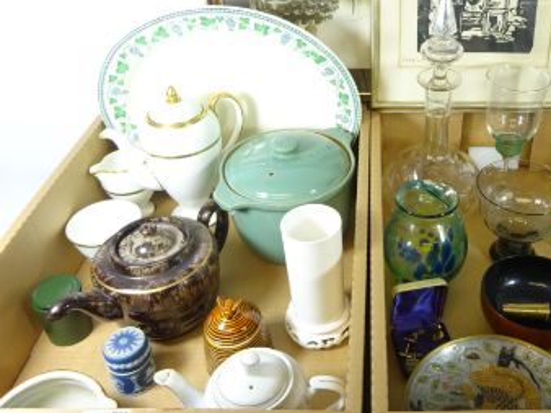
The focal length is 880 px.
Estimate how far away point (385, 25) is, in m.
1.16
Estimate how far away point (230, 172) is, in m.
1.04
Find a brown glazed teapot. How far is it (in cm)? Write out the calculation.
Location: (155, 275)
Opposite edges: (49, 320), (227, 234)
Apparent span = √((227 - 49)² + (320 - 234)²) = 198 px
True span ≈ 21.1 cm
Depth = focal length × true span / apparent span = 880 × 21.1 / 198 = 93.8 cm
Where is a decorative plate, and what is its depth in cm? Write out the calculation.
Location: (229, 66)
Opposite edges: (105, 62), (352, 82)
Apparent span = √((352 - 105)² + (82 - 62)²) = 248 px
True span ≈ 32.4 cm
Depth = focal length × true span / apparent span = 880 × 32.4 / 248 = 115.0 cm
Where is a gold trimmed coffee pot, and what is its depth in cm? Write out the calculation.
Location: (181, 147)
Opposite edges: (154, 188), (217, 93)
Apparent span = √((217 - 154)² + (188 - 93)²) = 114 px
True span ≈ 13.7 cm
Depth = focal length × true span / apparent span = 880 × 13.7 / 114 = 105.8 cm
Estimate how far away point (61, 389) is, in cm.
92.6
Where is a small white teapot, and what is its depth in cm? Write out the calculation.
Location: (253, 384)
Opposite edges: (154, 381), (343, 386)
Apparent span = √((343 - 154)² + (386 - 381)²) = 189 px
True span ≈ 17.8 cm
Depth = focal length × true span / apparent span = 880 × 17.8 / 189 = 82.9 cm
